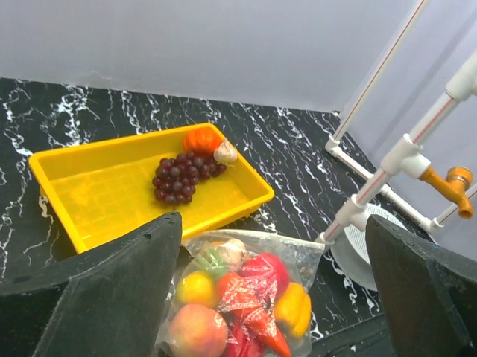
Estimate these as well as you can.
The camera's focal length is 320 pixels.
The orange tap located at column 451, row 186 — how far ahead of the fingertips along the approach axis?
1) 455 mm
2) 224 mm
2) 224 mm
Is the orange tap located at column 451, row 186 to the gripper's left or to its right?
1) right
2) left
1) right
